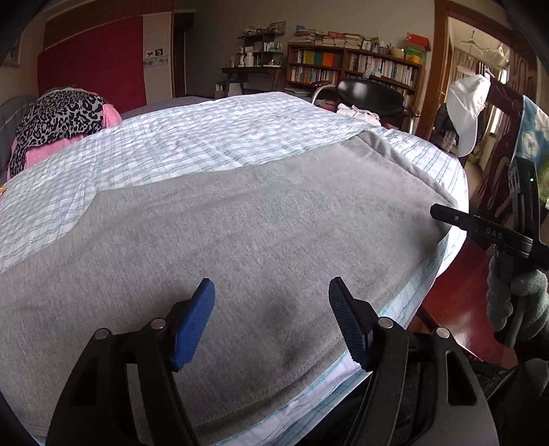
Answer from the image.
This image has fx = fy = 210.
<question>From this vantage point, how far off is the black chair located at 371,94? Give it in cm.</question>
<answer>97.7 centimetres.</answer>
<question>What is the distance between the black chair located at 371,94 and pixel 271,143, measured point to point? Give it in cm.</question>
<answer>101.5 centimetres.</answer>
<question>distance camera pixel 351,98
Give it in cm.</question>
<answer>102.7 centimetres.</answer>
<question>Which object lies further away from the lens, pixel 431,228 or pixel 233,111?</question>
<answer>Pixel 233,111.</answer>
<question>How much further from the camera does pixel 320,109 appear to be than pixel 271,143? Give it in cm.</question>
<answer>26.4 centimetres.</answer>
